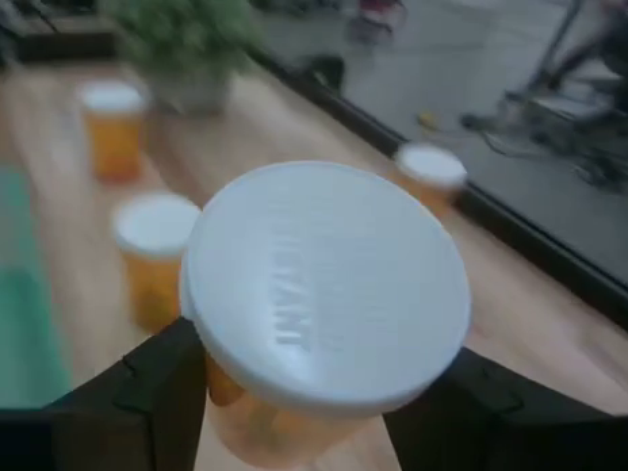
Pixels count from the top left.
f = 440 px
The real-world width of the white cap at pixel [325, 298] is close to 5 cm.
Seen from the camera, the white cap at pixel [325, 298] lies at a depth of 7 cm.
